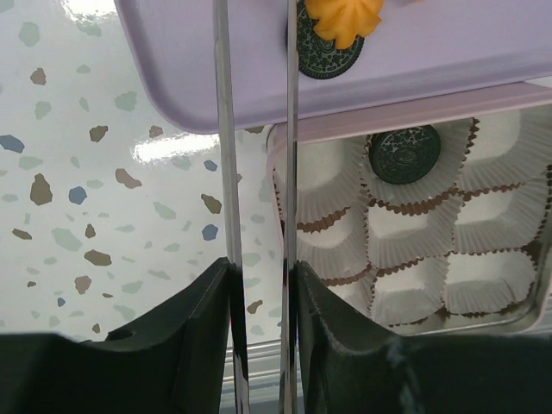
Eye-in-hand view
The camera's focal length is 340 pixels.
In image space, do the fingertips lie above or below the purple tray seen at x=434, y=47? below
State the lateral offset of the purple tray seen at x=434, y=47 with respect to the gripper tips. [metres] right 0.103 m
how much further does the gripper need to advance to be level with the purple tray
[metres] 0.129 m
